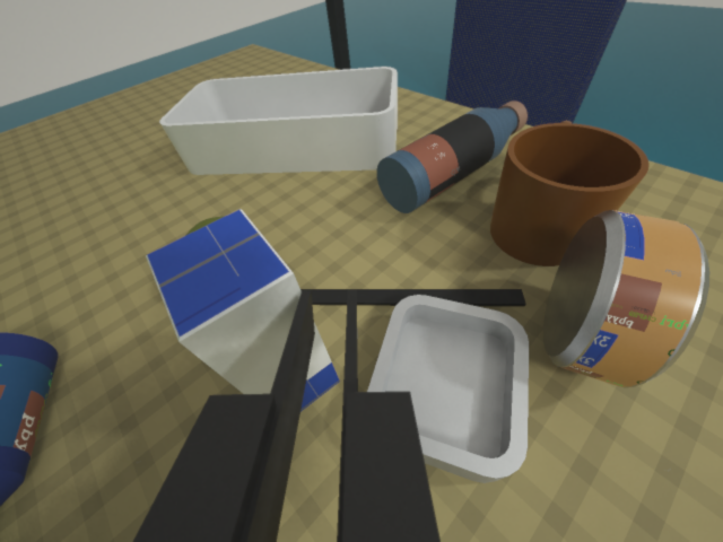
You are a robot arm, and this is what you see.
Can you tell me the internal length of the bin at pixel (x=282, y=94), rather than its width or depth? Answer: ~9.2 inches
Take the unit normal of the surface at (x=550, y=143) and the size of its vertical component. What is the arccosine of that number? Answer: ~88 degrees
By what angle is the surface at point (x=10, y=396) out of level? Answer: ~72 degrees
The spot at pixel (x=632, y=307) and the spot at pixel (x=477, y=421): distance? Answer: ~3.5 inches
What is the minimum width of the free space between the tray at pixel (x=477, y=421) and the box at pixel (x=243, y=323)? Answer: ~0.9 inches
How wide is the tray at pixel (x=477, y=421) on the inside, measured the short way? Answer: ~2.4 inches
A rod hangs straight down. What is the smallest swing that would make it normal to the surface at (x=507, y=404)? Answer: ~87 degrees
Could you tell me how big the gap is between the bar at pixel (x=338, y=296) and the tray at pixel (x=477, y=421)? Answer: ~0.3 inches
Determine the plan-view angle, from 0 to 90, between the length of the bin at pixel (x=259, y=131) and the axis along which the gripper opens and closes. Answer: ~7 degrees
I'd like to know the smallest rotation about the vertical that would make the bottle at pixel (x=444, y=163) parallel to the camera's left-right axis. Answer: ~39 degrees
